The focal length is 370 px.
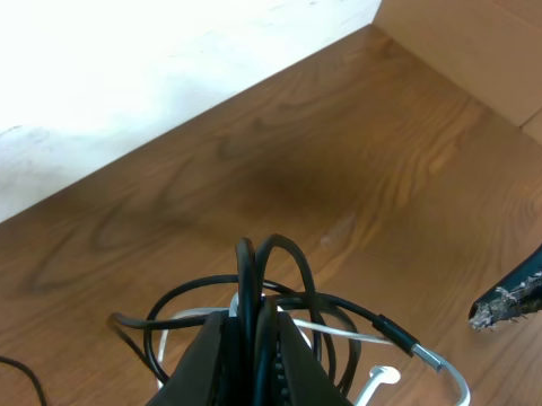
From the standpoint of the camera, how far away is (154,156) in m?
0.579

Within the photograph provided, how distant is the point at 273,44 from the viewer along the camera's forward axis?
661mm

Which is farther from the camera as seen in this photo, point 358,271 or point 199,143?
point 199,143

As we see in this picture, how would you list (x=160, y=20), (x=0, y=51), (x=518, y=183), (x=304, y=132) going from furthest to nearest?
(x=518, y=183), (x=304, y=132), (x=160, y=20), (x=0, y=51)

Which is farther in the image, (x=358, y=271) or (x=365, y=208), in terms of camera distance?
(x=365, y=208)

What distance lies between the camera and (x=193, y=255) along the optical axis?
508 millimetres

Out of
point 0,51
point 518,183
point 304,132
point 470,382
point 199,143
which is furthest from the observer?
point 518,183

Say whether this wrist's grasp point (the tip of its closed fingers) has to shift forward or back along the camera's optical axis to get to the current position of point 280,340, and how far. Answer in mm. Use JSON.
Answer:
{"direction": "back", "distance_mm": 19}

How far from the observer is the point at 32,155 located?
435 millimetres

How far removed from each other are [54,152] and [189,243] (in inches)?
8.37

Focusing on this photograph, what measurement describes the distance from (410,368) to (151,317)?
1.129 ft

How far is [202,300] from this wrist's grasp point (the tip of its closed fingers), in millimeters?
404

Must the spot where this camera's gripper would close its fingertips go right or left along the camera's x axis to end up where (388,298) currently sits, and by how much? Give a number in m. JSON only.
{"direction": "right", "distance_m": 0.175}

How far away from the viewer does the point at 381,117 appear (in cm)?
73.3

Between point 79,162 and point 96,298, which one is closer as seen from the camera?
point 96,298

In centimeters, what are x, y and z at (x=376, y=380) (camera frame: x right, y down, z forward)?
(13.2, 22.3, 46.6)

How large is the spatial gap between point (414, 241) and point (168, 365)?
0.411m

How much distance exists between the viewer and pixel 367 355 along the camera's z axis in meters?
0.487

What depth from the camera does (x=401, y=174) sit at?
0.667 m

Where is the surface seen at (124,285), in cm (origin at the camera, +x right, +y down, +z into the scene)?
(-19.1, 10.8, 46.6)

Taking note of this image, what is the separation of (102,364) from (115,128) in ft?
1.030

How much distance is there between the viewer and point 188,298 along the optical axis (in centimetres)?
47.6

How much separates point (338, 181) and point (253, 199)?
154 millimetres

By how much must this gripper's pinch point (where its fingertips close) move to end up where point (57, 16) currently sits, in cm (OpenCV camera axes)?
(-20.2, -21.6, 24.8)

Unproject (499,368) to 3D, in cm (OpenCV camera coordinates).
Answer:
(31.5, 22.8, 51.9)

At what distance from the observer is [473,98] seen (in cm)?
82.6

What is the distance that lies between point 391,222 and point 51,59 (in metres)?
0.520
